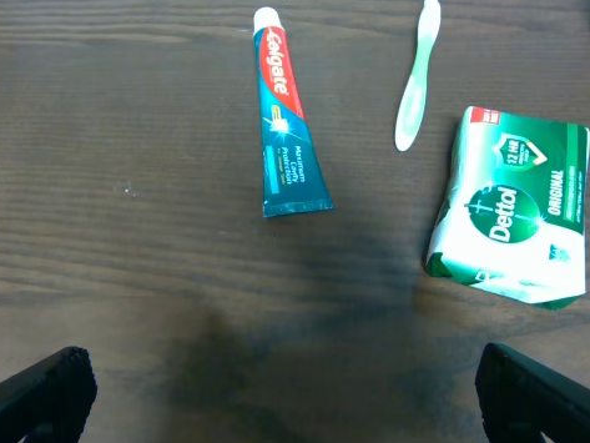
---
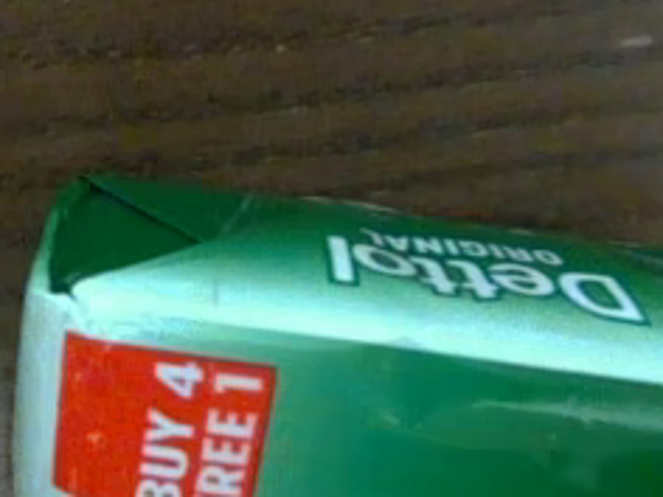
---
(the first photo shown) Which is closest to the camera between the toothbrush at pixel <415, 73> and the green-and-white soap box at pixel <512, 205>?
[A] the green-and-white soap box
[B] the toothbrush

[A]

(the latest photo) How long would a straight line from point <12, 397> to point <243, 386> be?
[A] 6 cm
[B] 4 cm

[B]

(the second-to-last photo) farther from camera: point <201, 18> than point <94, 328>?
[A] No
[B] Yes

[B]

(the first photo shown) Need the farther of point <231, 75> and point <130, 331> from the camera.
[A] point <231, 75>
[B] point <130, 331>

[A]

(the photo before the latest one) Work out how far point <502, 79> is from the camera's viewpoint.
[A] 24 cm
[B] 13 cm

[A]

